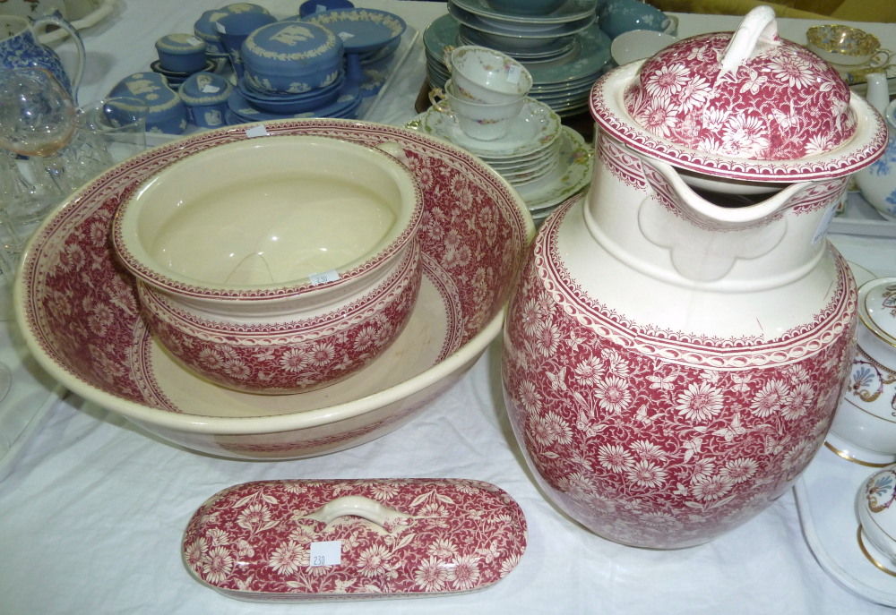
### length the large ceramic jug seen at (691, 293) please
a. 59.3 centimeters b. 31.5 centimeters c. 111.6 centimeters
b

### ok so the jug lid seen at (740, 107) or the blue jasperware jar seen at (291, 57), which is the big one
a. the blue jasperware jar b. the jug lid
b

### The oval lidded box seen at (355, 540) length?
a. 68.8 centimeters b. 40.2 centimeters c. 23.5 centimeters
c

